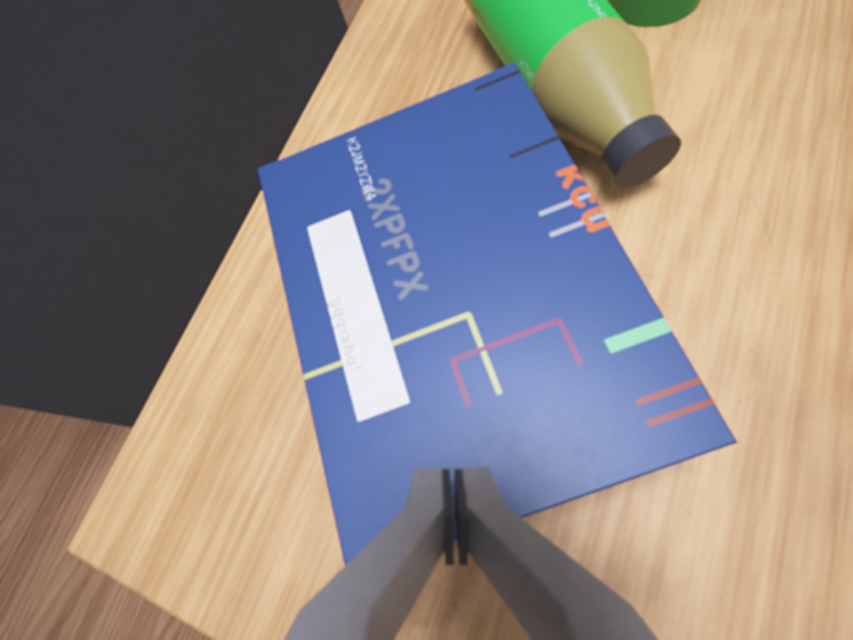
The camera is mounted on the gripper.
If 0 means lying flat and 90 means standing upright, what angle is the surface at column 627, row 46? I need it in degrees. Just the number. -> 32
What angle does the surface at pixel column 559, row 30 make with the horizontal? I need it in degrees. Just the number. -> 23
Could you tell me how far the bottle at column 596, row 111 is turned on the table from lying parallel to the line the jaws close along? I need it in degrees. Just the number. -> 70
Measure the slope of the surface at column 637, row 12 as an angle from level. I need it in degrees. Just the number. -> 88
